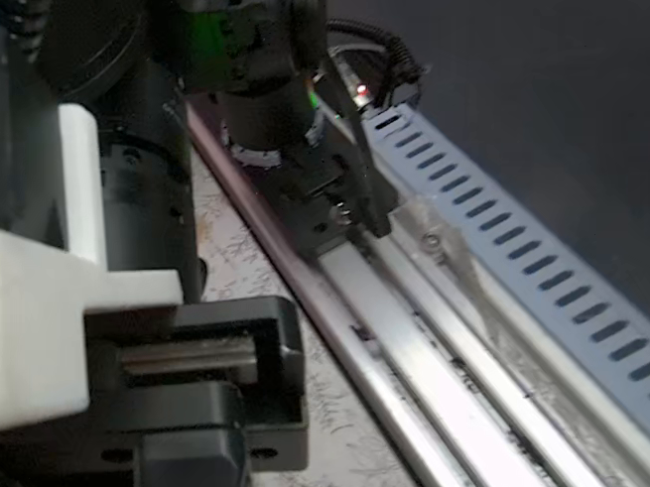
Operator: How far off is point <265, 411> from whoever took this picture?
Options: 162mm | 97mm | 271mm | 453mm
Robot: 162mm
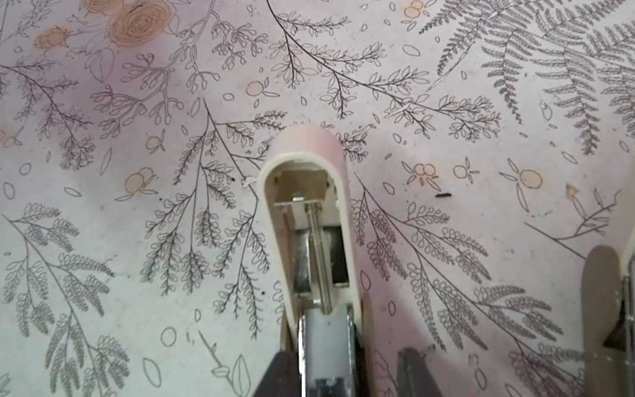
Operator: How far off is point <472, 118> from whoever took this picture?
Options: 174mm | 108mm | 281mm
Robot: 174mm
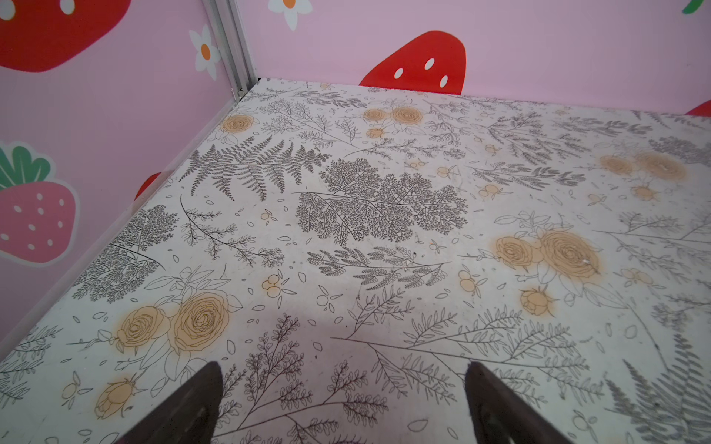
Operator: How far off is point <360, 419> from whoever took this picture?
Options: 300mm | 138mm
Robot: 138mm
